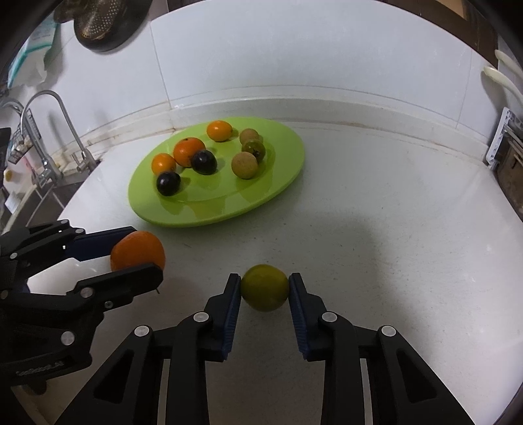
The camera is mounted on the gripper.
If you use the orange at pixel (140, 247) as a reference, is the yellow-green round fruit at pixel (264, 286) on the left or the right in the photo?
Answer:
right
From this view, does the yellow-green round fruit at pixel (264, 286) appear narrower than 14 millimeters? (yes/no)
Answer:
No.
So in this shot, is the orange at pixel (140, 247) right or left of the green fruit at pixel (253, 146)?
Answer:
left
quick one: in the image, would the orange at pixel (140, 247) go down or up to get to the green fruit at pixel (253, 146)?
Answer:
up
